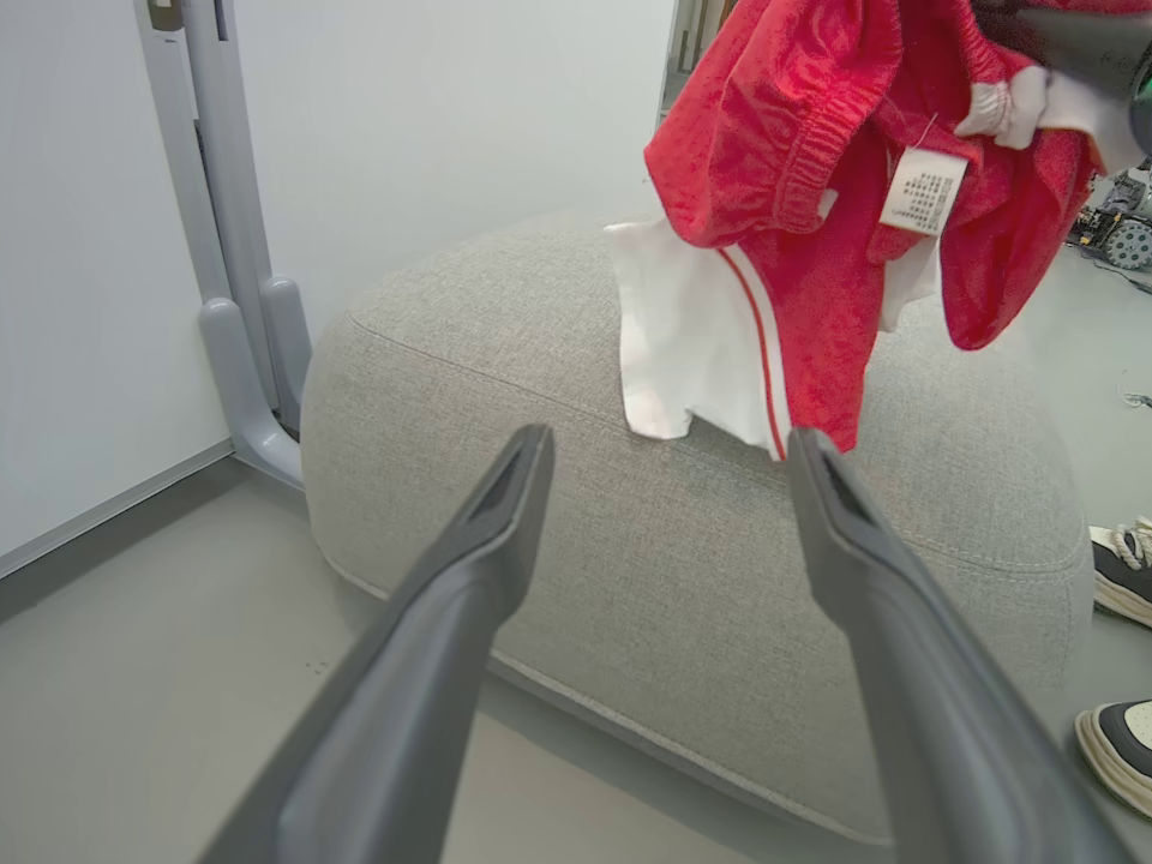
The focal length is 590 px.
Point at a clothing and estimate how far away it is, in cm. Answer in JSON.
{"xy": [835, 82], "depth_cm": 20.7}
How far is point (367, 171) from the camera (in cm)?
69.1
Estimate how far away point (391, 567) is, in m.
0.435
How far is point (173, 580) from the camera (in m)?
0.562
